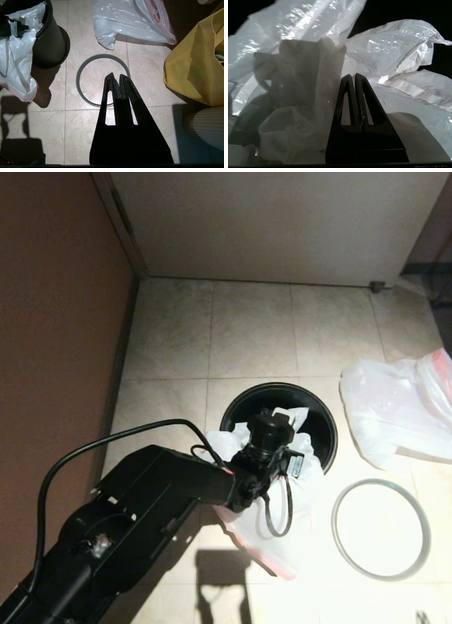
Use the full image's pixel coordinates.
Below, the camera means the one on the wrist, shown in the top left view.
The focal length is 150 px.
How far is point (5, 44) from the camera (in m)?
0.42
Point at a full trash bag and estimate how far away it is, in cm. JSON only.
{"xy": [120, 23], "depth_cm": 69.0}
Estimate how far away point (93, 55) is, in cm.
71.7
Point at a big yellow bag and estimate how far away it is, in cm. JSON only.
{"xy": [194, 63], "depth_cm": 51.1}
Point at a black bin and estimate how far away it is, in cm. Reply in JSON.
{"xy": [50, 44], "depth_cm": 56.0}
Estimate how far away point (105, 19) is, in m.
0.69
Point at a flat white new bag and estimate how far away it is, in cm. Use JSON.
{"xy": [17, 60], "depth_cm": 44.6}
